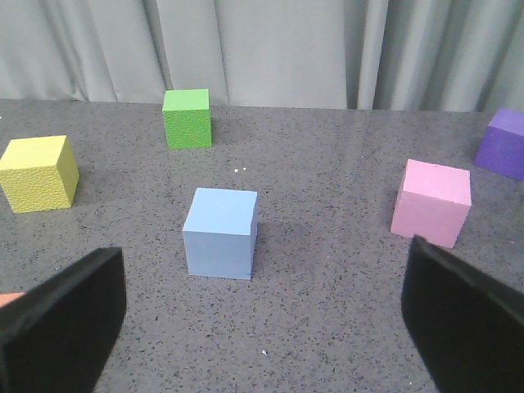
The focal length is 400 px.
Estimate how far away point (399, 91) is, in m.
0.661
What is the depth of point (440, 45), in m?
0.638
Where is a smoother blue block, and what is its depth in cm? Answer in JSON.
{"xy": [219, 232], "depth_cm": 34.8}
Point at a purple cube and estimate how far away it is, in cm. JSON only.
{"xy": [501, 151], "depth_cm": 50.4}
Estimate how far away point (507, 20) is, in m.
0.592
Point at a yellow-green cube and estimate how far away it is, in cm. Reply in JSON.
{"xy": [38, 168], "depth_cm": 42.7}
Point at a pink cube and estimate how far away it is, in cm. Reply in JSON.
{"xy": [434, 198], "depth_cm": 38.9}
